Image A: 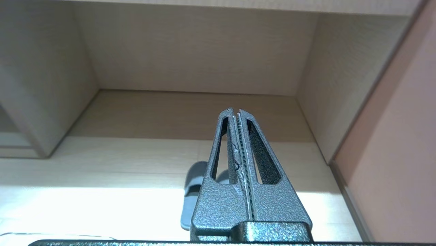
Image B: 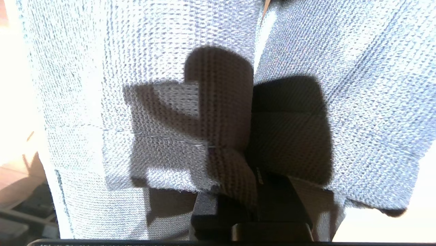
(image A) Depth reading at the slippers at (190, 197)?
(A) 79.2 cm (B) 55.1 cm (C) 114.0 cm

(A) 79.2 cm

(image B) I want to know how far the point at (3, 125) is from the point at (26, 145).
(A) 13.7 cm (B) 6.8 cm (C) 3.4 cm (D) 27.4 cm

(B) 6.8 cm

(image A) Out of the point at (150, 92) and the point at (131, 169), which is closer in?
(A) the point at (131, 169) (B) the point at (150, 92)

(A) the point at (131, 169)

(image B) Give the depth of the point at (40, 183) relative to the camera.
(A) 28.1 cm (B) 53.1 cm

(B) 53.1 cm

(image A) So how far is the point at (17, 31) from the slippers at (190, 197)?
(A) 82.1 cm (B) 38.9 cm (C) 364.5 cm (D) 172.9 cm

(A) 82.1 cm

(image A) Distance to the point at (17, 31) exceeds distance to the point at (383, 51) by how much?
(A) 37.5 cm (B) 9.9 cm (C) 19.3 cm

(B) 9.9 cm

